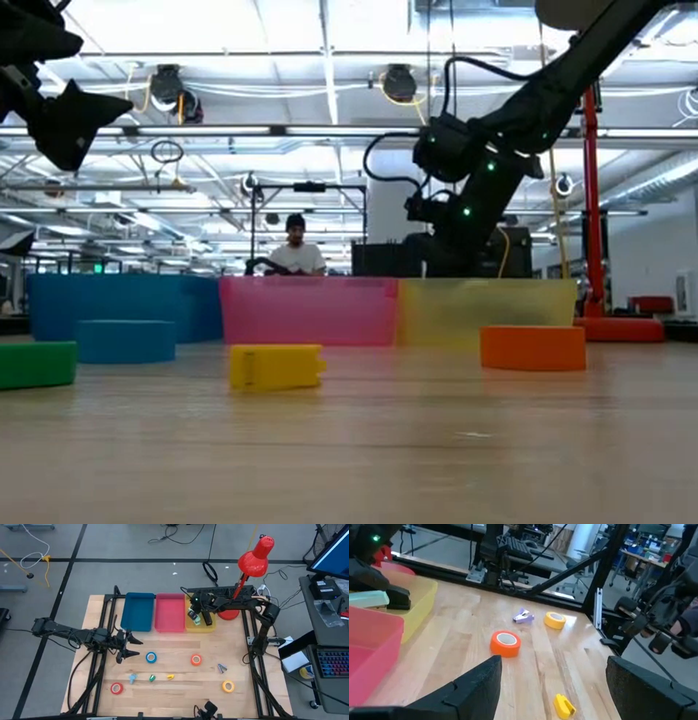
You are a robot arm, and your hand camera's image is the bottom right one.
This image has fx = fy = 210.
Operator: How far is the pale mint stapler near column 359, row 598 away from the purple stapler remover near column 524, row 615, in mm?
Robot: Looks like 351 mm.
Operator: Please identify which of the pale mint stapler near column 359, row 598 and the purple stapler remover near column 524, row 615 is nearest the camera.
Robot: The closer one is the pale mint stapler.
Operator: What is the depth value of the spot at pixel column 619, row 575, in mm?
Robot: 5272 mm from the camera.
